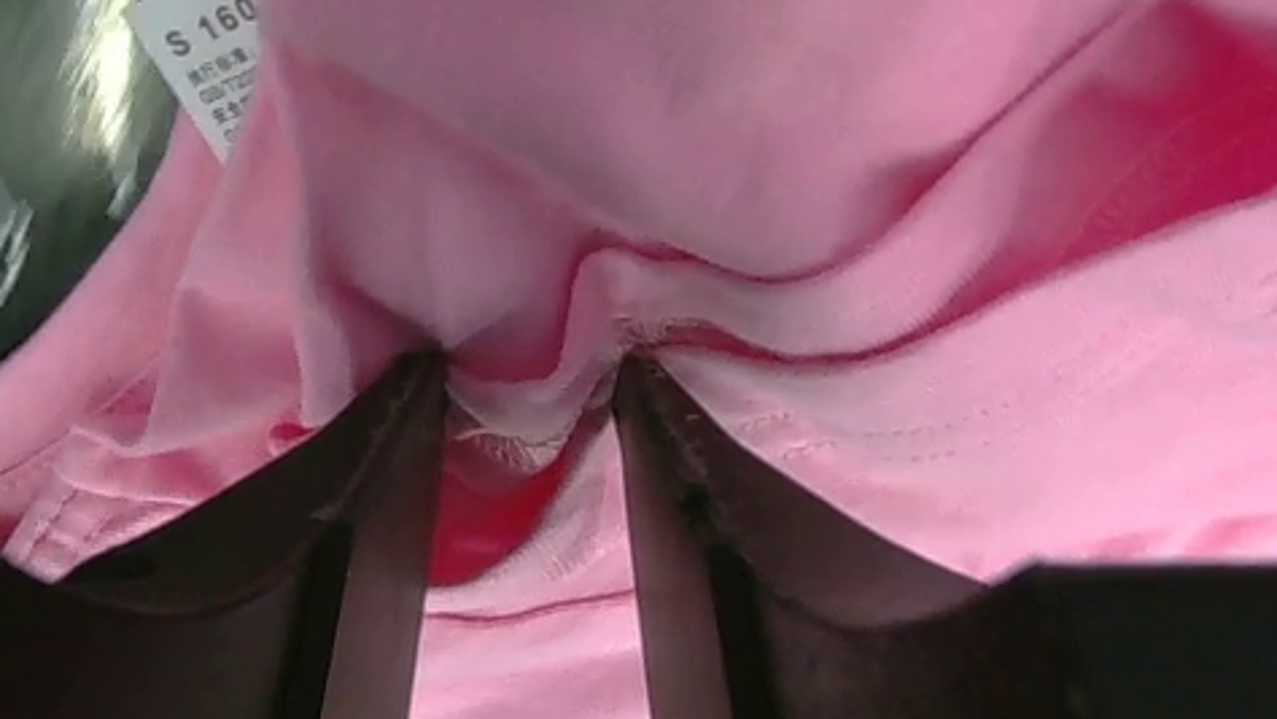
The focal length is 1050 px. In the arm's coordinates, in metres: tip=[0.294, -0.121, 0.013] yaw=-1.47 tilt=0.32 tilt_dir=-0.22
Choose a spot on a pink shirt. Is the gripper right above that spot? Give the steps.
Pink shirt: at (752, 1)
Going straight down, the gripper lands at: (526, 388)
Offset right in the image ≈ 0.025 m
Offset up in the image ≈ 0.057 m
Image right, in the arm's axes = (cos(yaw), sin(yaw)) = (cos(-1.47), sin(-1.47)) = (0.101, -0.995)
Image up, in the arm's axes = (-sin(yaw), cos(yaw)) = (0.995, 0.101)
Move = offset right × image right + offset up × image up = 0.025 × (0.101, -0.995) + 0.057 × (0.995, 0.101) = (0.059, -0.019) m
New position = tip + move = (0.294, -0.121) + (0.059, -0.019) = (0.353, -0.140) m
Distance to move = √(0.059² + (-0.019)²) = 0.062 m
Lined up (within 0.02 m)? 0.062 ≥ 0.02, so no
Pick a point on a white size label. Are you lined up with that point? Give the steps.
White size label: at (200, 41)
Going straight down, the gripper lands at: (526, 388)
Offset right in the image ≈ -0.038 m
Offset up in the image ≈ 0.051 m
Image right, in the arm's axes = (cos(yaw), sin(yaw)) = (cos(-1.47), sin(-1.47)) = (0.101, -0.995)
Image up, in the arm's axes = (-sin(yaw), cos(yaw)) = (0.995, 0.101)
Move = offset right × image right + offset up × image up = -0.038 × (0.101, -0.995) + 0.051 × (0.995, 0.101) = (0.047, 0.043) m
New position = tip + move = (0.294, -0.121) + (0.047, 0.043) = (0.341, -0.078) m
Distance to move = √(0.047² + 0.043²) = 0.064 m
Lined up (within 0.02 m)? 0.064 ≥ 0.02, so no
